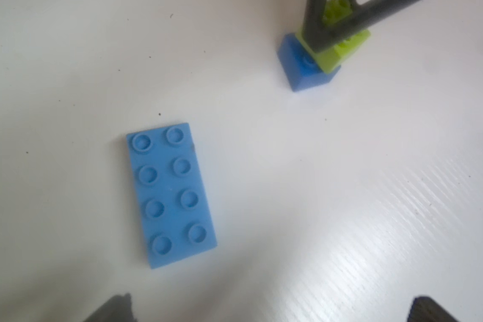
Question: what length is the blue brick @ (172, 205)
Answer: 6.2 cm.

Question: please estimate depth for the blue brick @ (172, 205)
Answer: 13.8 cm.

